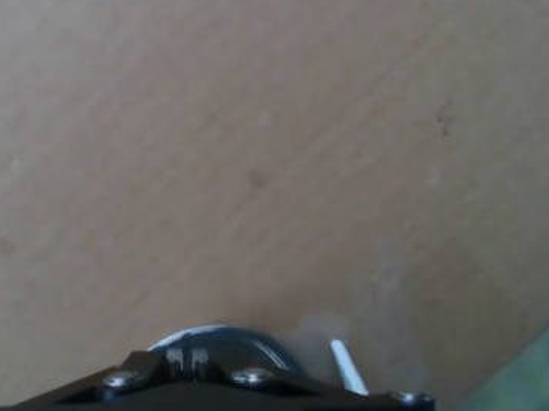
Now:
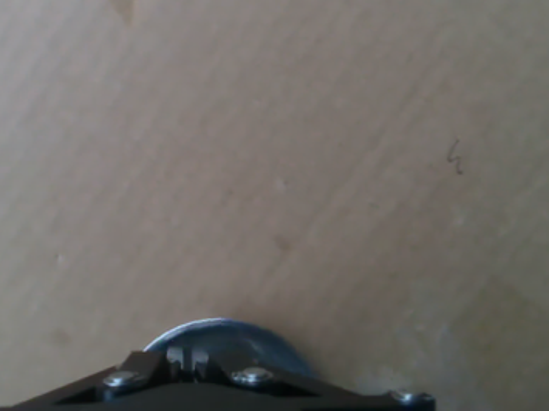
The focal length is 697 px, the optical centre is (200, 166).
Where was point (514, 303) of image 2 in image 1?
[464, 267]
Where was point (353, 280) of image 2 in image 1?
[318, 225]
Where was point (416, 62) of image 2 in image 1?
[430, 12]
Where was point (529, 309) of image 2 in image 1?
[476, 274]
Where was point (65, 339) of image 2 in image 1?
[7, 247]
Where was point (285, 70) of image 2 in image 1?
out of view
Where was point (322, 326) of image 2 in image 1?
[278, 266]
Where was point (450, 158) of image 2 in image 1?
[440, 118]
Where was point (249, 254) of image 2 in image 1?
[219, 185]
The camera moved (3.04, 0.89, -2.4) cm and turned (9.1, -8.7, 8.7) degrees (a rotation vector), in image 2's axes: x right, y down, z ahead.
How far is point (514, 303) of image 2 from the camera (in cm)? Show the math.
Same point in image 1: (464, 267)
Lens distortion: small
Corrected for the turn = (464, 267) rotated by (-9.1, 8.7, -8.7) degrees = (628, 341)
Parallax in x = 628 − 514 = 114 px
Pixels from centre = 628 − 200 = 428 px
Depth = (focal length × move right − pixels from centre × move ahead) ÷ parallax = (697 × 3.04 − 428 × (-2.4)) ÷ 114 = (2118.88 − (-1027.2)) ÷ 114 = 3146.08 ÷ 114 = 27.6 cm
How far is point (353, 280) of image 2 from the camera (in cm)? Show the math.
Same point in image 1: (318, 225)
Lens distortion: small
Corrected for the turn = (318, 225) rotated by (-9.1, 8.7, -8.7) degrees = (452, 315)
Parallax in x = 452 − 353 = 99 px
Pixels from centre = 452 − 200 = 252 px
Depth = (focal length × move right − pixels from centre × move ahead) ÷ parallax = (697 × 3.04 − 252 × (-2.4)) ÷ 99 = (2118.88 − (-604.8)) ÷ 99 = 2723.68 ÷ 99 = 27.5 cm
